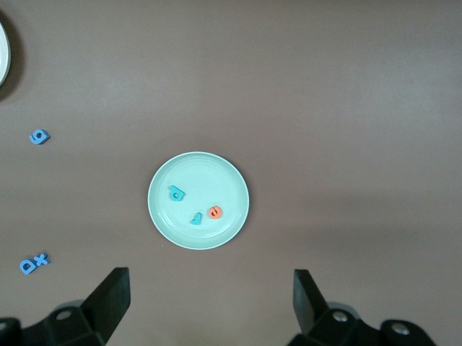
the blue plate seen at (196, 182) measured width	0.20 m.
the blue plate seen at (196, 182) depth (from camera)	0.56 m.
